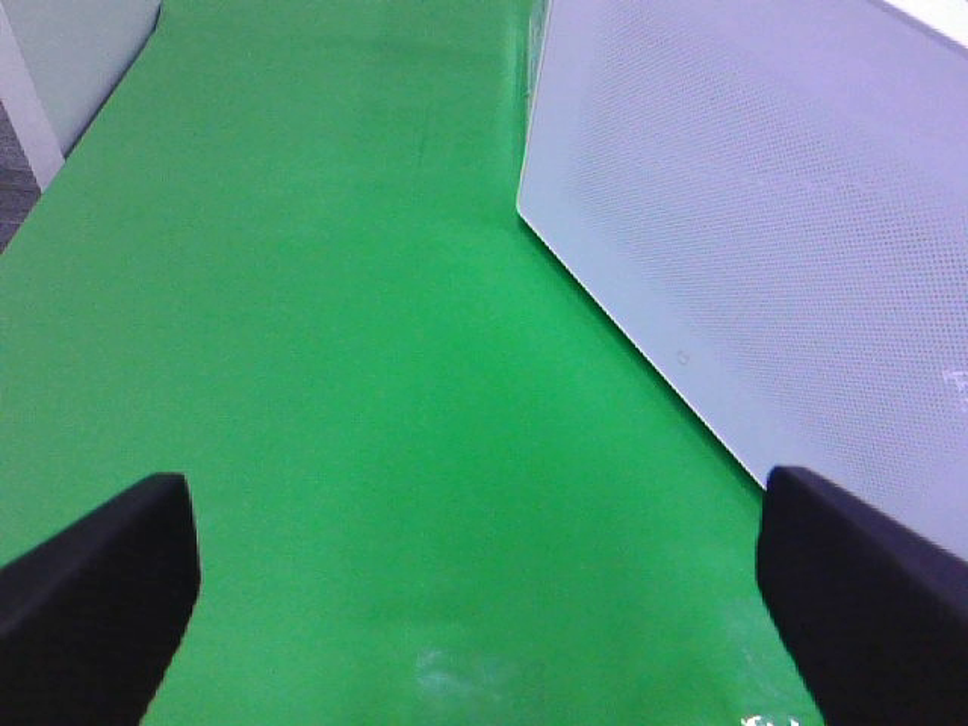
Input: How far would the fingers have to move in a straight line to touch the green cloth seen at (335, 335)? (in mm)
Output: ~360 millimetres
